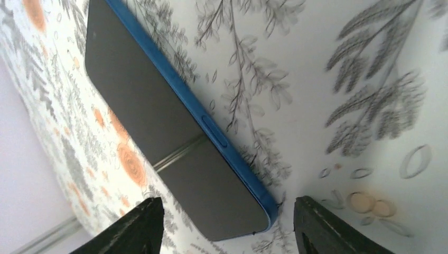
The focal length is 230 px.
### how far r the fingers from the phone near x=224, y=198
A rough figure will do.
From the end effector fingertips to the phone near x=224, y=198 it is 23 millimeters.

